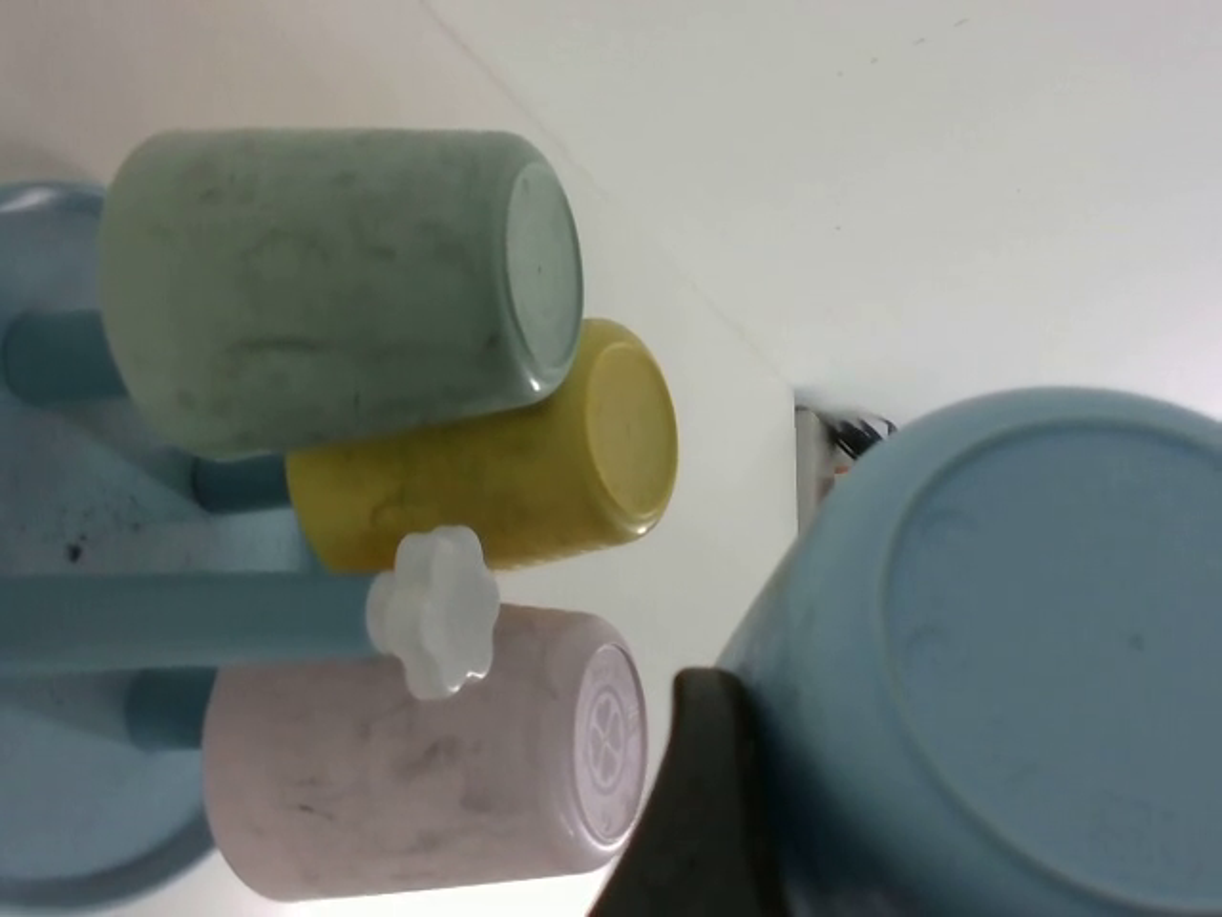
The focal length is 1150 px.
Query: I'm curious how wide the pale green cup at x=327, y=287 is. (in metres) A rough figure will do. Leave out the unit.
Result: 0.07
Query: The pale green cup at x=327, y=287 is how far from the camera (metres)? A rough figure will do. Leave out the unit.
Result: 0.23
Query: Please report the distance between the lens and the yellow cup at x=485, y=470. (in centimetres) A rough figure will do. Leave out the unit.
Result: 28
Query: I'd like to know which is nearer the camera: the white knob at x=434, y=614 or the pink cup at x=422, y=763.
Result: white knob
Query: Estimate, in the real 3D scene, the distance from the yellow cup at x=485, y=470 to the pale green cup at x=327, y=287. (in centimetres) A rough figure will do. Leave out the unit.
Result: 7
